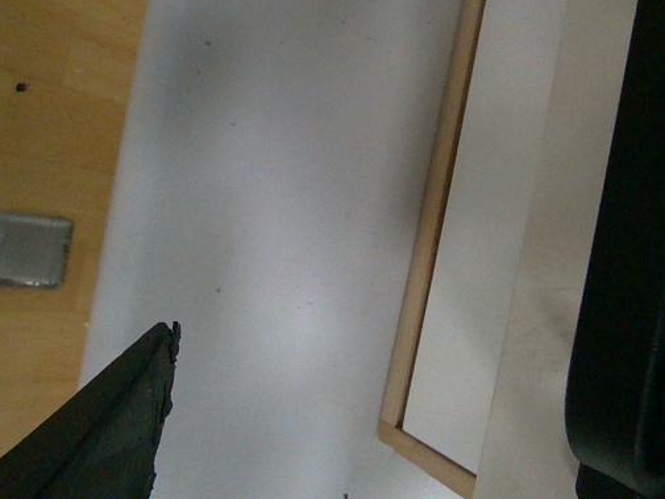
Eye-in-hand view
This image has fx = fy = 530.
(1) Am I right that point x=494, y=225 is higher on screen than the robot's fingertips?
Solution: Yes.
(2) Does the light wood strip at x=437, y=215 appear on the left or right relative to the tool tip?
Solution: Looks like right.
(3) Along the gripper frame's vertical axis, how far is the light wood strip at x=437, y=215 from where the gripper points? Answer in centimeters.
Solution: Shift 8.7 cm down.
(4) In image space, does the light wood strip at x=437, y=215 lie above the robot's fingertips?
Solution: Yes.
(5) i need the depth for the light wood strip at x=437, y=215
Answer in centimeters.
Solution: About 30.6 cm from the camera.
